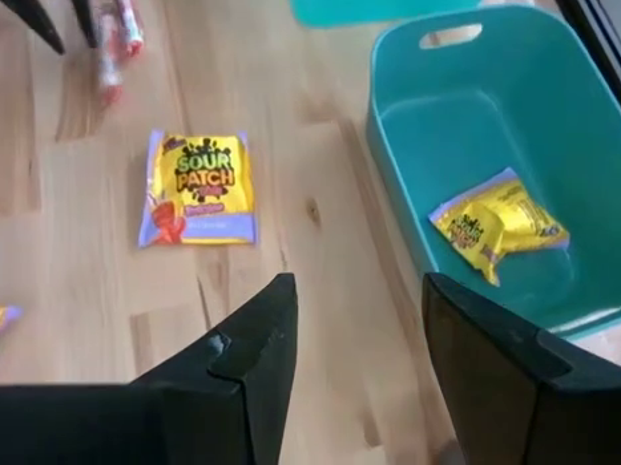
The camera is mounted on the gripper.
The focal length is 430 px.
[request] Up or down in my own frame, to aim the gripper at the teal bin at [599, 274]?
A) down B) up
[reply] A)
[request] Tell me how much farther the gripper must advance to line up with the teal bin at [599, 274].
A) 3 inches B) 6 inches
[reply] B)
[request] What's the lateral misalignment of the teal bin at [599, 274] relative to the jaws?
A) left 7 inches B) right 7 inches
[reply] B)
